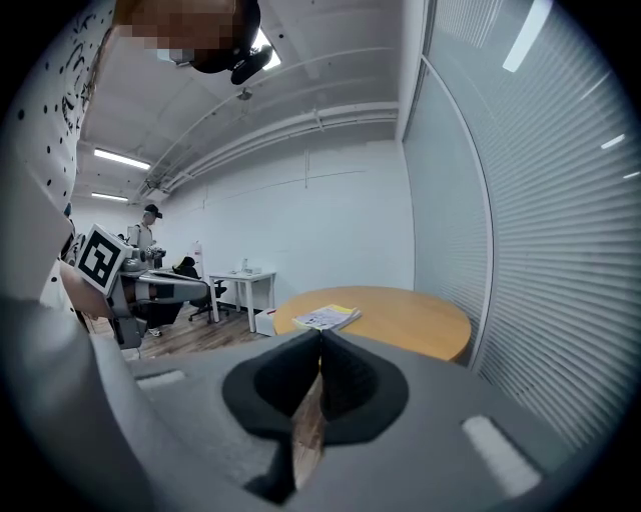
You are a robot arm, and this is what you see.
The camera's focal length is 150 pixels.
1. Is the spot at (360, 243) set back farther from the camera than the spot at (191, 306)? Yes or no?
no
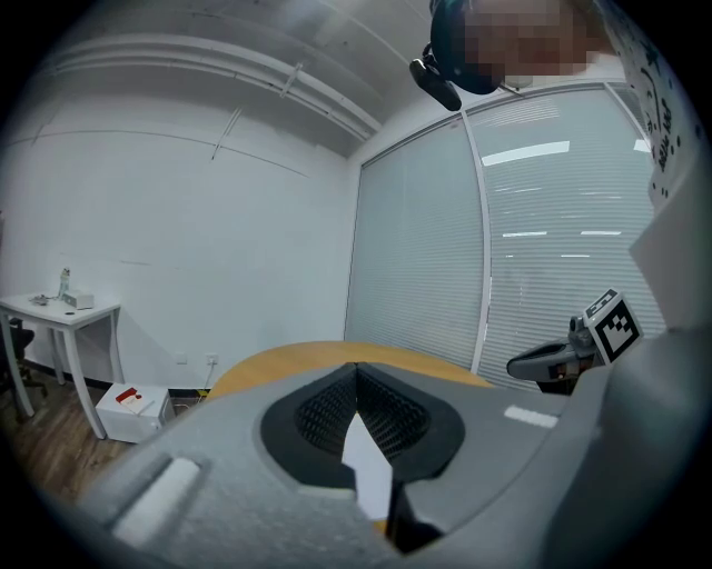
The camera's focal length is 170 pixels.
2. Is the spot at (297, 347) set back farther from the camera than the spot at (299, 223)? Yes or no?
no
